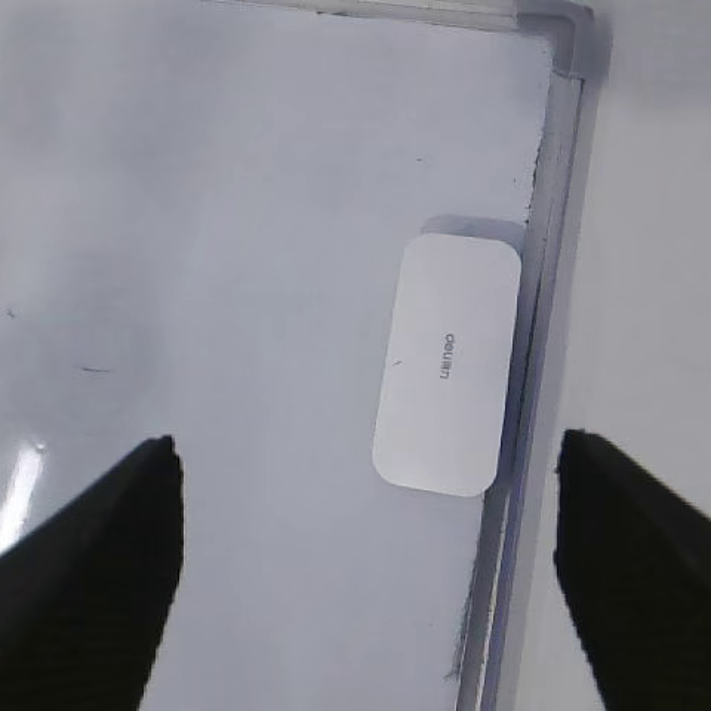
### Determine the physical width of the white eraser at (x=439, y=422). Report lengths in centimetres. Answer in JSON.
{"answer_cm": 6.3}

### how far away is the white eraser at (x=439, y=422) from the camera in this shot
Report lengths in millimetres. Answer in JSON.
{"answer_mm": 366}

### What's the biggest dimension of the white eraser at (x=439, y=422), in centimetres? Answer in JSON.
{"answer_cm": 13.1}

